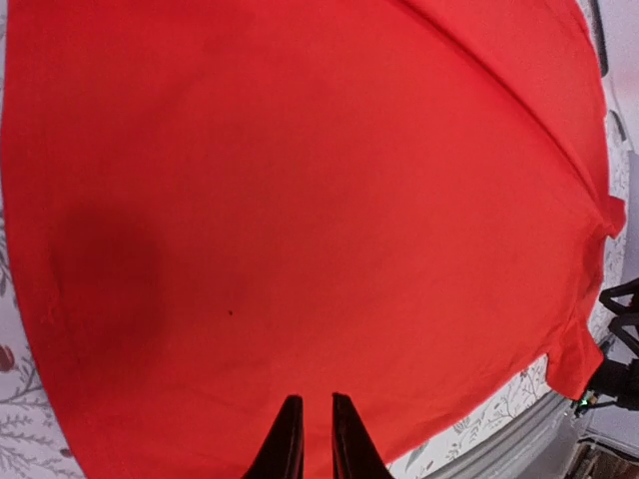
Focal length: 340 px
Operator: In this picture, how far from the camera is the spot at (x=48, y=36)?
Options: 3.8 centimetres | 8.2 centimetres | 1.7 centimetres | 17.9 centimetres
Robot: 8.2 centimetres
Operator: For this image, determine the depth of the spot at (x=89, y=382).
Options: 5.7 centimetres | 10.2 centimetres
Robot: 10.2 centimetres
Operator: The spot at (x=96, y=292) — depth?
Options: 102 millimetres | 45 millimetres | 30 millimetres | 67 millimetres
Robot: 102 millimetres
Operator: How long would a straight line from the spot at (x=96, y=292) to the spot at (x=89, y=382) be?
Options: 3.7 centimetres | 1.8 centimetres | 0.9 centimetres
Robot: 3.7 centimetres
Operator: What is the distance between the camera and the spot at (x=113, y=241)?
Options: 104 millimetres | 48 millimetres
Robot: 104 millimetres
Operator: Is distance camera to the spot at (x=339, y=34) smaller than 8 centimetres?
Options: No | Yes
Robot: No
